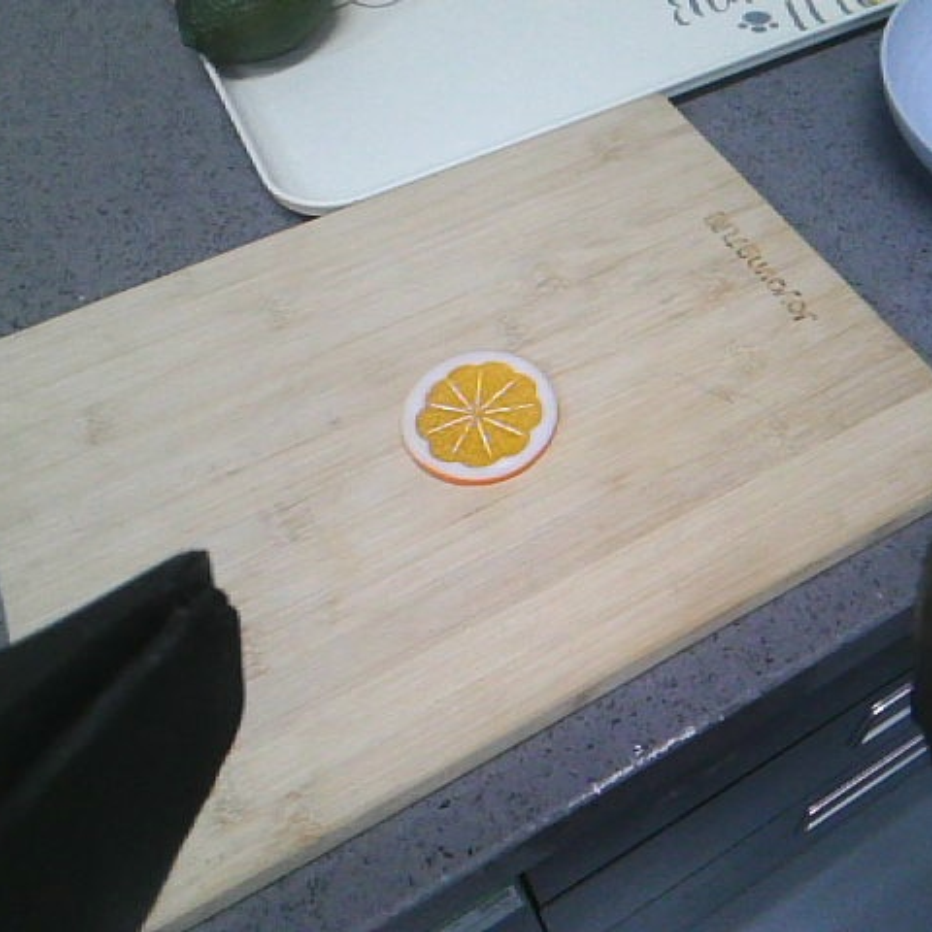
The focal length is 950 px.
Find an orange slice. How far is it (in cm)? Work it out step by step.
Pixel: (480, 412)
Edge pixels: (402, 417), (556, 417)
Size in pixels = 556 - 402 = 154 px
Physical size ≈ 5.6 cm
Depth = focal length * physical size / size in pixels = 950 * 5.6 / 154 = 34.5 cm
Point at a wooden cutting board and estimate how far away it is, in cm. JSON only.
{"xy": [752, 428], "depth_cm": 34.6}
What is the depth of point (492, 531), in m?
0.33
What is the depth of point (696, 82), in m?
0.47
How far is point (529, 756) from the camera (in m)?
0.29
